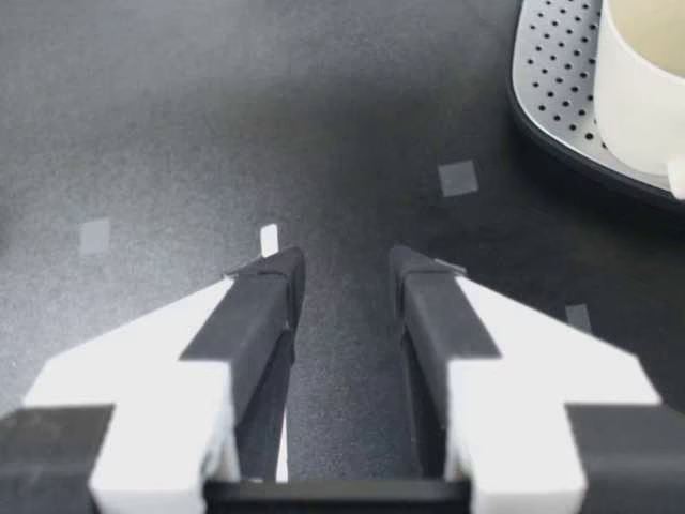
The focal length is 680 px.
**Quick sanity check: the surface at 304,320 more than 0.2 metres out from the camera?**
yep

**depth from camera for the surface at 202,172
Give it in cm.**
It's about 40.3 centimetres away.

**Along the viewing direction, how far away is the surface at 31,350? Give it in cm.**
Around 38.3 centimetres.

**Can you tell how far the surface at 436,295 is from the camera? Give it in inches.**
About 3.6 inches from the camera.

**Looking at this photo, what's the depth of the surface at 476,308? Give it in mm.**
About 85 millimetres.

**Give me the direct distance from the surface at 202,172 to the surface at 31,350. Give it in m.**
Best guess: 0.140 metres.

